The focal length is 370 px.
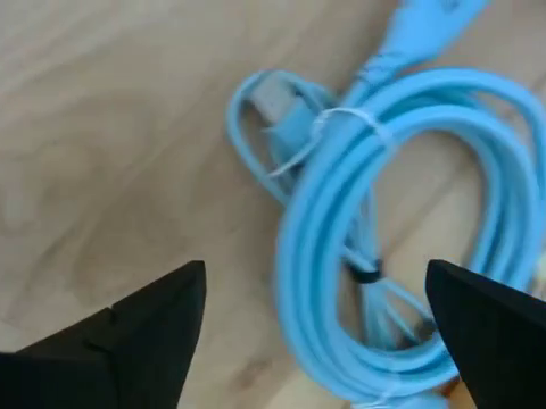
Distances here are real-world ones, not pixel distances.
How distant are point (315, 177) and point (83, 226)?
0.230 feet

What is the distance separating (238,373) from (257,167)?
0.273 feet

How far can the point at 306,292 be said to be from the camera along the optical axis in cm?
11.3

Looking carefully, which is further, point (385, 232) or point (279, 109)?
point (385, 232)

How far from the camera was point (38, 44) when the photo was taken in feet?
0.31

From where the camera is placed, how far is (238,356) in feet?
0.47

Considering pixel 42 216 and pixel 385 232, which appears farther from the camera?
pixel 385 232

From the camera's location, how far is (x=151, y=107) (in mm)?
108

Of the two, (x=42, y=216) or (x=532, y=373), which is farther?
(x=42, y=216)

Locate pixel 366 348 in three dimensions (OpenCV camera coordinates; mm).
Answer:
(38, 58, 147)

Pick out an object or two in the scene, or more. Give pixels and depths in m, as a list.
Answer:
- coil (414, 227): 0.157 m

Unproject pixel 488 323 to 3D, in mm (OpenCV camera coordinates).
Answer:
(47, 26, 78)

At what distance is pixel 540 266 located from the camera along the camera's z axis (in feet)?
0.62

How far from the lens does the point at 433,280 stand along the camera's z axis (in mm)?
102

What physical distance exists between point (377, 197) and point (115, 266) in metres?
0.10

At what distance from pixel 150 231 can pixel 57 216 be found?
2.6cm

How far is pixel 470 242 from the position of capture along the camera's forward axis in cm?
17.3

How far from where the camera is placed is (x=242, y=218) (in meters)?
0.13
